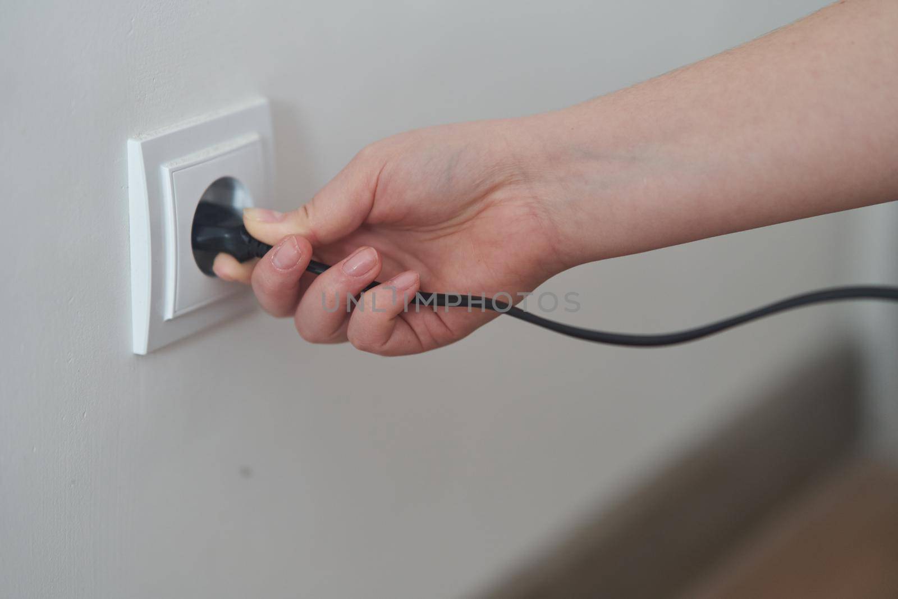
A straight line from the socket opening seen at <224, 199> to the outlet faceplate seen at <173, 213> would be 3.6cm long.
In this image, the depth of the surface at <572, 221> is roughly 47.2cm.
The outlet faceplate seen at <173, 213> has a depth from the camera of 41.6cm.
The camera is separated from the surface at <122, 152> by 40.3cm.
The z-distance from the camera to the socket opening seen at <224, 199> is 44.9cm.
From where the picture was taken, the black plug seen at <222, 235> is about 43.4cm away.
